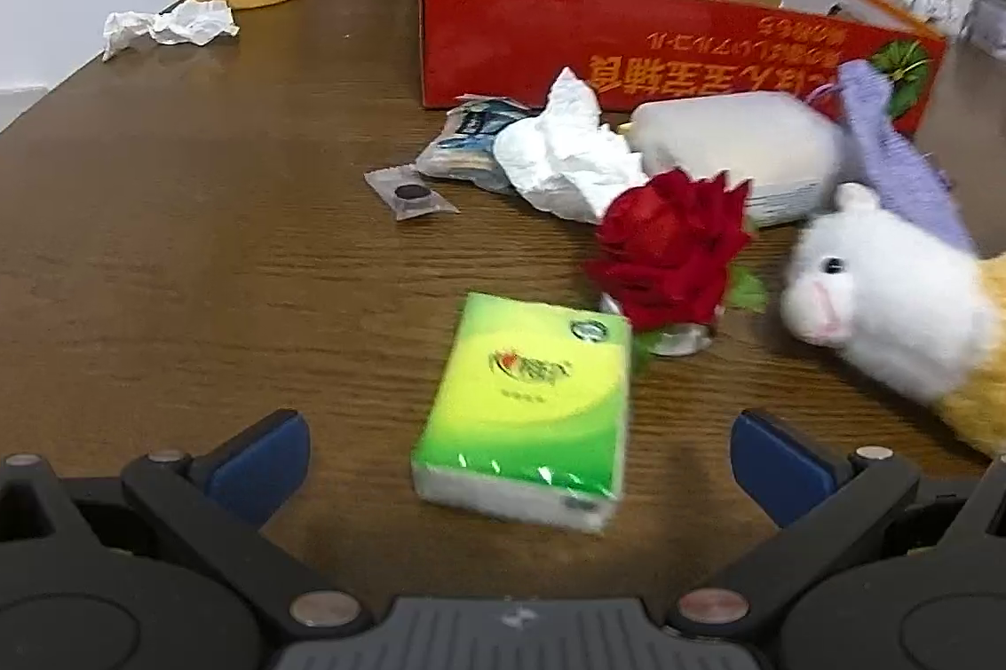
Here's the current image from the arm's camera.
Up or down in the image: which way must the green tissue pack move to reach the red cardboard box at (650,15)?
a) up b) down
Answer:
a
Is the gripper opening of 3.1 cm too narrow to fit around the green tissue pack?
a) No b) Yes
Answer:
b
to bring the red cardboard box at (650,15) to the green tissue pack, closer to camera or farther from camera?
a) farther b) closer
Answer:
b
